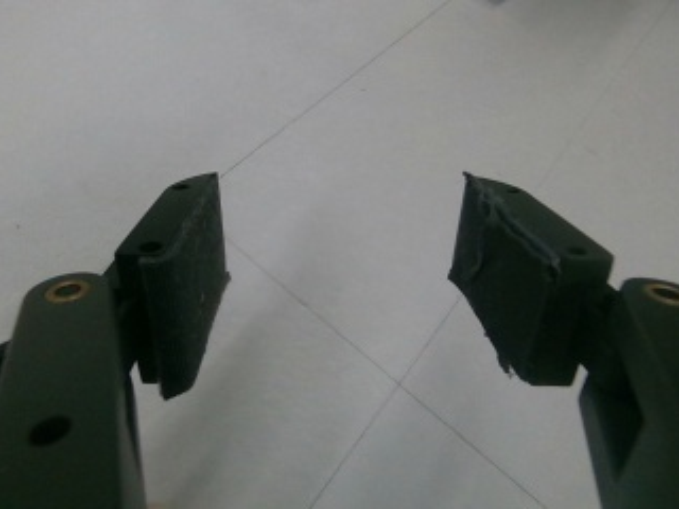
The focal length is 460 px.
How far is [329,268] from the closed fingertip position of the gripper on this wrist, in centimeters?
5.0

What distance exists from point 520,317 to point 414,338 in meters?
0.066

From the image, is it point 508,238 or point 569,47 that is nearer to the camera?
point 508,238

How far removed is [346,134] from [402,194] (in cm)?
3.4

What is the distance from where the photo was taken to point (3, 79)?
16.6cm

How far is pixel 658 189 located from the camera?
0.210m

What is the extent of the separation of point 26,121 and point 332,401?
0.480ft

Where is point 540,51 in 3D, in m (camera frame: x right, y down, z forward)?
(0.102, -0.103, 0.241)

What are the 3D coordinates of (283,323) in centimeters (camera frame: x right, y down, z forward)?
(-1.8, 2.2, 14.4)

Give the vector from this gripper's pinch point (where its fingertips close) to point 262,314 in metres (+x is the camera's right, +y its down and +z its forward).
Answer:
(-0.022, 0.024, 0.036)

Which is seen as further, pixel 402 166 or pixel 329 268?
pixel 402 166

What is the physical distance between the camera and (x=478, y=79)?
221 mm

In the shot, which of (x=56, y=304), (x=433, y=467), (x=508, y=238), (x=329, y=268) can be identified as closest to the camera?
(x=56, y=304)

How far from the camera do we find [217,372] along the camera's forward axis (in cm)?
13.3

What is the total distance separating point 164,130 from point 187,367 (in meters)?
0.116

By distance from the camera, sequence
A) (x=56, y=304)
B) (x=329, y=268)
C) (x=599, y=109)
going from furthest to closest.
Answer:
(x=599, y=109), (x=329, y=268), (x=56, y=304)

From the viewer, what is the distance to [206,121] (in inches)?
6.93

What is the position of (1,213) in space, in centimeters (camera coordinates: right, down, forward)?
(-11.0, -1.3, 14.1)

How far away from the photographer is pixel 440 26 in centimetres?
23.5

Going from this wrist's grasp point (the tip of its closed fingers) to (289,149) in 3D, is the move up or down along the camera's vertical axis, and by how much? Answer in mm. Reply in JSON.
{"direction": "up", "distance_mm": 36}

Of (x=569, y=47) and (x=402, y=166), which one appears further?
(x=569, y=47)

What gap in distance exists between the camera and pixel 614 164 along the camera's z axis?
21.1cm

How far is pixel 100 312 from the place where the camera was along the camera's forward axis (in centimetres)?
6.7

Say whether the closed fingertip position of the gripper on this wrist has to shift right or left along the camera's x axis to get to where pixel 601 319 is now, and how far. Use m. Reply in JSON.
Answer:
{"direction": "right", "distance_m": 0.046}

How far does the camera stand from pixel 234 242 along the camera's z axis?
154 millimetres

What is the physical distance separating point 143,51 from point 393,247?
0.433ft

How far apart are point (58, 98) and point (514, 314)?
175 mm
